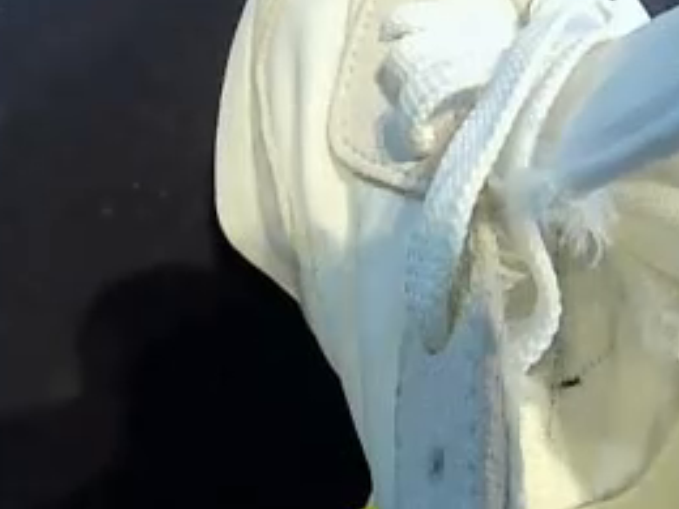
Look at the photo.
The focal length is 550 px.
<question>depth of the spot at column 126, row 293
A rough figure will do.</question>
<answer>about 0.19 m</answer>
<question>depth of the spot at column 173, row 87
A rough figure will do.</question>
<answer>about 0.21 m</answer>
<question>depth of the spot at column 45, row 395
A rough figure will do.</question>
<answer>about 0.18 m</answer>
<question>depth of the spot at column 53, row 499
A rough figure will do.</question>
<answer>about 0.17 m</answer>
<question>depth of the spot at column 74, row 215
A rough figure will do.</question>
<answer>about 0.19 m</answer>
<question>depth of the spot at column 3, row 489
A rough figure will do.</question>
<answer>about 0.16 m</answer>
